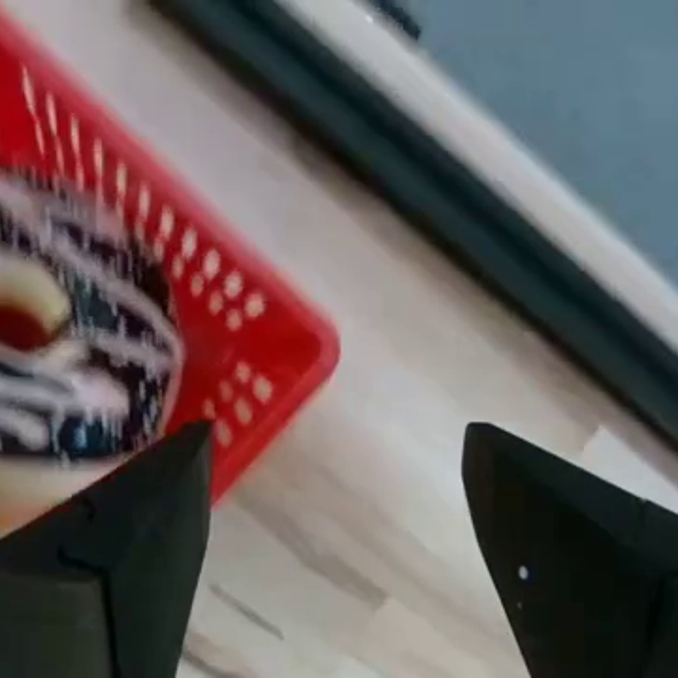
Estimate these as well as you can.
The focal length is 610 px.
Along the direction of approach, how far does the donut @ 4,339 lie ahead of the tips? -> About 2.2 cm
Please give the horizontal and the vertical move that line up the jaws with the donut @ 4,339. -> Left: 6.8 cm, up: 1.2 cm
